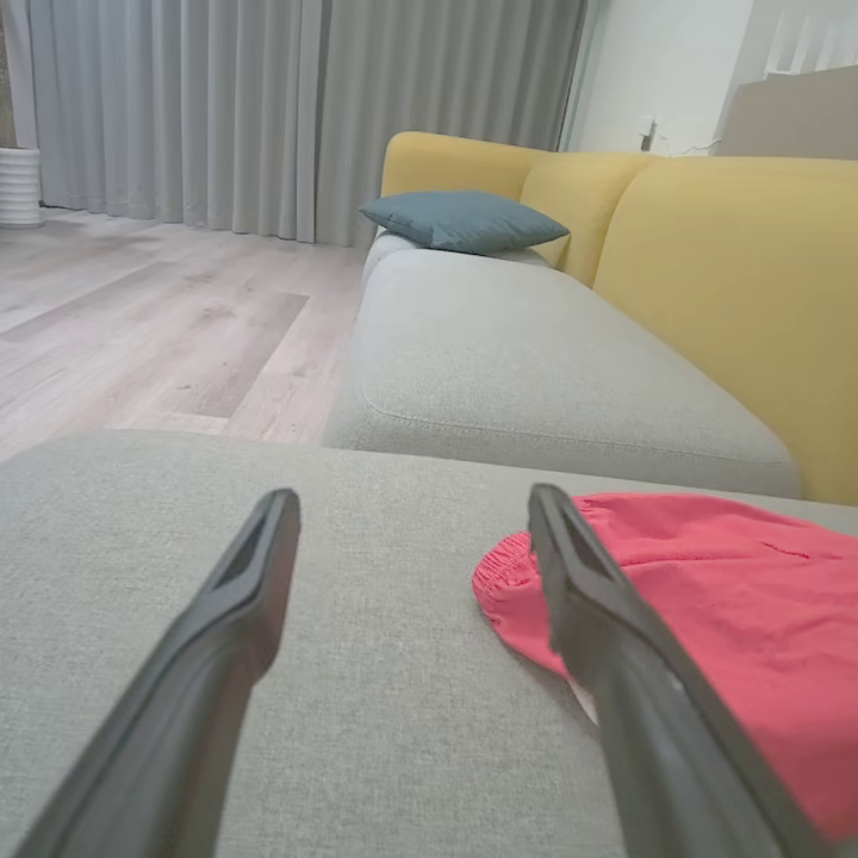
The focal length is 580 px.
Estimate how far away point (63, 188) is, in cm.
343.7
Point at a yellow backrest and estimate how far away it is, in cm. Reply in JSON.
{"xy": [839, 299], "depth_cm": 70.5}
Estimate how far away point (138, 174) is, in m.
3.413
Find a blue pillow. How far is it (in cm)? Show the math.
Position in the image: (464, 221)
Opposite edges: (374, 223), (559, 223)
Span in pixels = 559 - 374 = 185 px
Physical span ~ 56.3 cm
Distance = focal length * physical span / span in pixels = 580 * 56.3 / 185 = 176.5 cm
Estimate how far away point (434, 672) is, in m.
0.264
